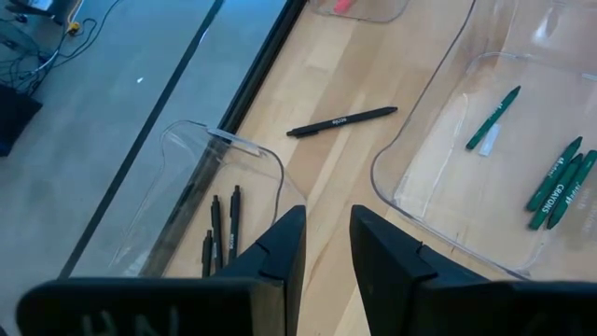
Which way should I jog the tool to line it up with the green crayons near (551, 181), left or right?
a. right
b. left
a

remaining end effector advance to the green crayons near (551, 181)?
a. 17.7cm
b. 4.3cm
c. 8.7cm
a

